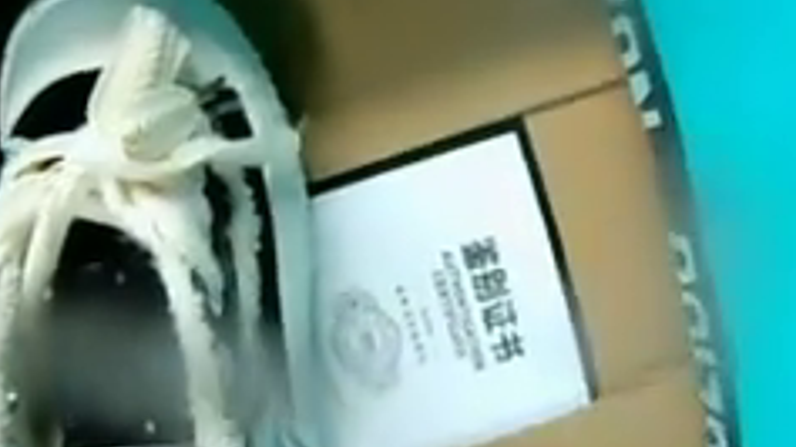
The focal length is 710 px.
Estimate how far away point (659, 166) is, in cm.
23.2
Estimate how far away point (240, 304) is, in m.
0.21
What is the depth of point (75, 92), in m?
0.21
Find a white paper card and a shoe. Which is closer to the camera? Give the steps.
White paper card: pixel (451, 351), depth ≈ 26.2 cm
Shoe: pixel (146, 250), depth ≈ 20.5 cm
Depths: 20.5 < 26.2
Answer: shoe
